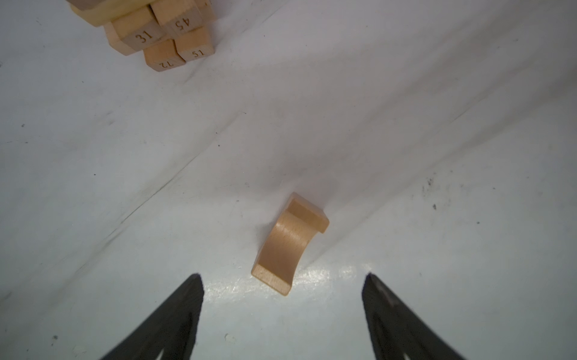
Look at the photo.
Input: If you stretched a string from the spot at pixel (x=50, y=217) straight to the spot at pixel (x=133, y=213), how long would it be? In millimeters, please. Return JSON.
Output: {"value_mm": 76}
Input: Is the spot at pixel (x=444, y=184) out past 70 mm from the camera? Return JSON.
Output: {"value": true}
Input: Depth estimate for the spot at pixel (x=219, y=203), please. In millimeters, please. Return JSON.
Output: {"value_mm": 170}
